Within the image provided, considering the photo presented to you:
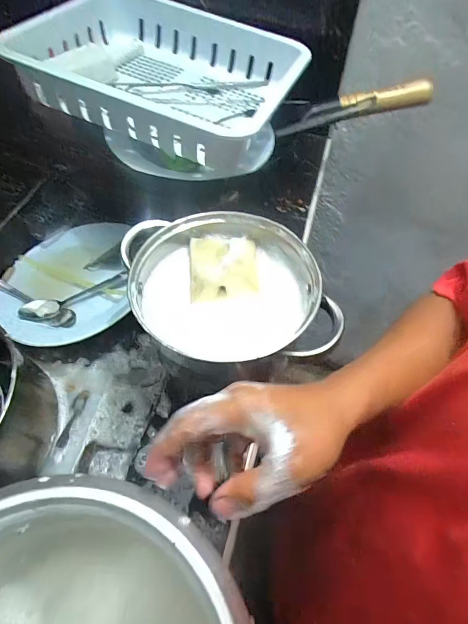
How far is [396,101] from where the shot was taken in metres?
0.59

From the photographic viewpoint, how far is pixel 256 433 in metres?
0.23

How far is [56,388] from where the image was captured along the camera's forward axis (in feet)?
1.68

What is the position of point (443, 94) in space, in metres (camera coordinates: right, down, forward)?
(0.370, -0.384, 0.662)

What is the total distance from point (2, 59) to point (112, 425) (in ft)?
1.72

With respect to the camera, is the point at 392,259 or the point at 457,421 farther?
the point at 392,259

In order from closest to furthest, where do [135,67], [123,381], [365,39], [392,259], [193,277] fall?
1. [193,277]
2. [123,381]
3. [365,39]
4. [135,67]
5. [392,259]

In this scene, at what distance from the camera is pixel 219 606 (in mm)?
224

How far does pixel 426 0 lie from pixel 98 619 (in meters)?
0.91

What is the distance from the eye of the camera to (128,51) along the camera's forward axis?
714 mm

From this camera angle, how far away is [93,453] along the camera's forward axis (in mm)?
466

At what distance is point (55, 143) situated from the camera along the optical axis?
0.62 m

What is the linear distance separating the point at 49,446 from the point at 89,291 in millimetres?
238

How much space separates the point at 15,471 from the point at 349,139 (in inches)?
31.36

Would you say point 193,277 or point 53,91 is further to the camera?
point 53,91

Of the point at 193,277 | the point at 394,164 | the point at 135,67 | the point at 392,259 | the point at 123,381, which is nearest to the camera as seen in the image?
the point at 193,277

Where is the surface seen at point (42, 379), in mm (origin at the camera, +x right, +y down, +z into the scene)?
(-248, 87, 487)

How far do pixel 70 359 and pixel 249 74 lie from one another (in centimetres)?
65.6

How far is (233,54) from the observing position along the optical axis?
2.316ft

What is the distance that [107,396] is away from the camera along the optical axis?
511 mm

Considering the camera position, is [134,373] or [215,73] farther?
[215,73]

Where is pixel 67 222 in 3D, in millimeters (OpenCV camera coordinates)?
(-301, -161, 678)

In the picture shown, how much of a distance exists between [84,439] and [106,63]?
621 millimetres
